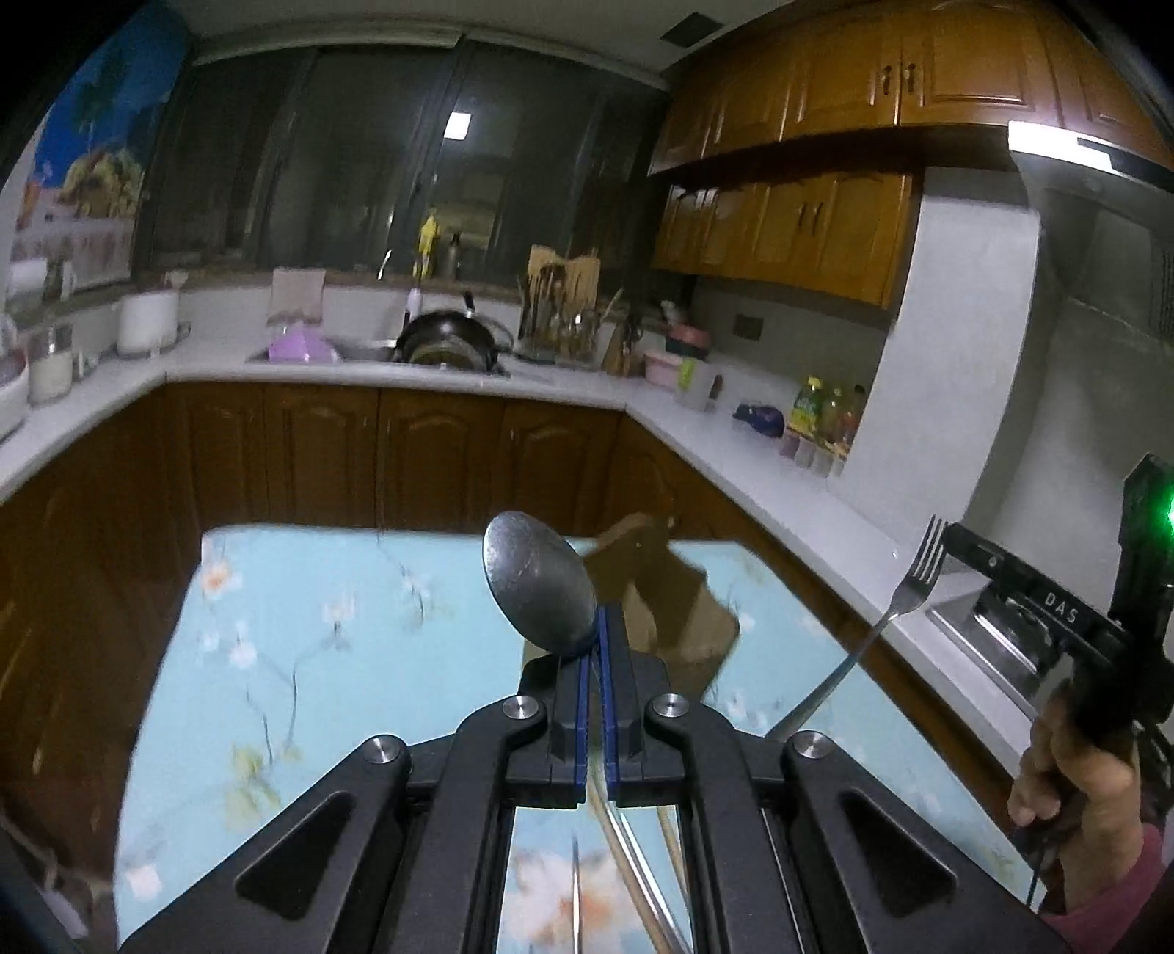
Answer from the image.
How much distance separates the camera from the small steel spoon seen at 540,584? In inches, please.
Answer: 3.8 inches
Please tell me how long the small steel spoon seen at 540,584 is. In inches, please.
Answer: 1.4 inches
